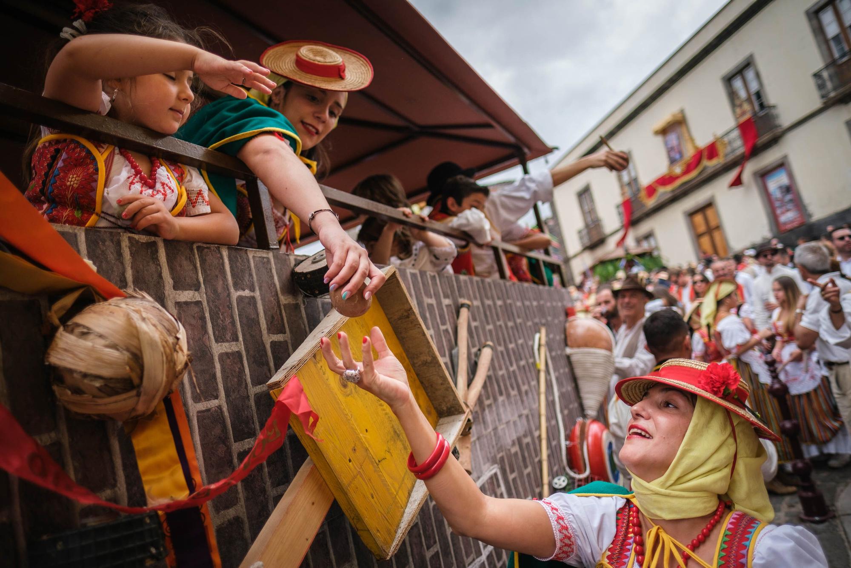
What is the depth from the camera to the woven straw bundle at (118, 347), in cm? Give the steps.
Opposite edges: (46, 353), (189, 354)
True size across the line of sight ≈ 31.0 cm
Apparent size = sqrt((189 - 46)^2 + (354 - 353)^2) = 143 px
Focal length ≈ 500 px
Depth = focal length * true size / apparent size = 500 * 31.0 / 143 = 108.4 cm
